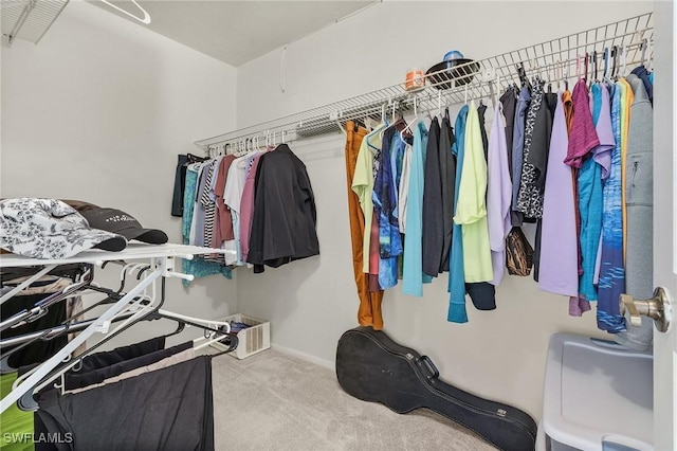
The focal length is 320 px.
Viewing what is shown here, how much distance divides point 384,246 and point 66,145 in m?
2.13

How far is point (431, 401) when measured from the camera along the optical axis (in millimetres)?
1676

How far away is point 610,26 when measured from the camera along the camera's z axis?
1389 millimetres

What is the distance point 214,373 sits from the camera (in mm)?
2236

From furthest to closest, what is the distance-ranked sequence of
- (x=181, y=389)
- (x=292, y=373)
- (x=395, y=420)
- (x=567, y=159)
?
1. (x=292, y=373)
2. (x=395, y=420)
3. (x=567, y=159)
4. (x=181, y=389)

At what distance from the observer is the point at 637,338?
768 mm

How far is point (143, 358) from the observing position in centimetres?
84

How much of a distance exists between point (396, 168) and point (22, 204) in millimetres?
1282

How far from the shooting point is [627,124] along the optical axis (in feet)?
3.20

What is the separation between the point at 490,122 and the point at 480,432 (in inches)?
59.7

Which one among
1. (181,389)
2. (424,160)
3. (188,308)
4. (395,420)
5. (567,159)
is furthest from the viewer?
(188,308)

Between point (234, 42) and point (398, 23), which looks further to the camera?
point (234, 42)

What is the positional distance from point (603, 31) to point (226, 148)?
2.47 meters

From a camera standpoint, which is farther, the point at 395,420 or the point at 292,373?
the point at 292,373

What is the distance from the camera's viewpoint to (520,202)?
3.71 feet

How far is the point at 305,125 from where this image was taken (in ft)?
7.36

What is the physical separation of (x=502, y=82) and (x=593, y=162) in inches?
32.9

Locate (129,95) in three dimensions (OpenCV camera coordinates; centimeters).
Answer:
(-152, -95, 231)

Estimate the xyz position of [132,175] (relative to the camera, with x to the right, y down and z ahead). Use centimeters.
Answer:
(-152, -37, 235)

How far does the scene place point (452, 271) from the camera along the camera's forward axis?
50.4 inches

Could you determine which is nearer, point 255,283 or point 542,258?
point 542,258

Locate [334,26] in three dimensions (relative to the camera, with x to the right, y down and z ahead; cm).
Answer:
(-3, -144, 231)

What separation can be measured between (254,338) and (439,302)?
59.6 inches
